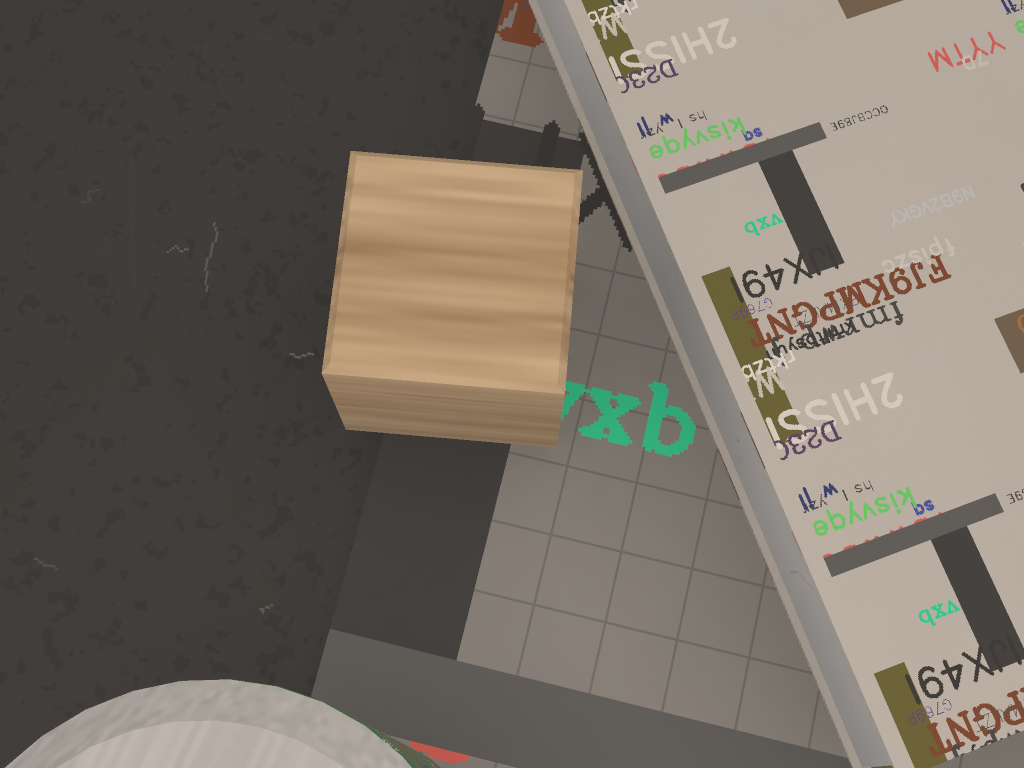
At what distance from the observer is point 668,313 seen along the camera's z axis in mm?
283

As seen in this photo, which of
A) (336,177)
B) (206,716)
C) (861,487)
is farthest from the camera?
(336,177)

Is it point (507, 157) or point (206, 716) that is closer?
point (206, 716)

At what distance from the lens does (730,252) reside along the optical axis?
257mm

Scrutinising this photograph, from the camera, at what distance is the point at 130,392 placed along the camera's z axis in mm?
280

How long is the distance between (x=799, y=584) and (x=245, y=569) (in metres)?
0.103

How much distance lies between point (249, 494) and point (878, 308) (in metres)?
0.123

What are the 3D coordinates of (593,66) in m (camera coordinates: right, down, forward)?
(0.015, -0.059, 0.267)

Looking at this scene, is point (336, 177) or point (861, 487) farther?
point (336, 177)

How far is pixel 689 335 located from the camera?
0.273 metres

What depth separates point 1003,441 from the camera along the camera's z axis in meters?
0.248

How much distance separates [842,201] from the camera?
0.260m

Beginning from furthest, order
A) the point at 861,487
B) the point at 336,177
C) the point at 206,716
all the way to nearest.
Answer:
the point at 336,177 → the point at 861,487 → the point at 206,716

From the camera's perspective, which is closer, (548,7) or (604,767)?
(604,767)

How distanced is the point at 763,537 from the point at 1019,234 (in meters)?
0.073

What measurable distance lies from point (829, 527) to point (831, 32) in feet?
0.311

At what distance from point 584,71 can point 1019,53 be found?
0.270 ft

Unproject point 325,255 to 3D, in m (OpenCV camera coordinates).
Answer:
(-0.038, -0.026, 0.288)

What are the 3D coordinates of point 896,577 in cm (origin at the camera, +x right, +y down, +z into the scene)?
(6.5, 3.3, 24.1)

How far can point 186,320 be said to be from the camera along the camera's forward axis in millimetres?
284

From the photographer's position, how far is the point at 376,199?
0.246m

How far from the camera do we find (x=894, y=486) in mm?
246

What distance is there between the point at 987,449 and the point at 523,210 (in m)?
0.090
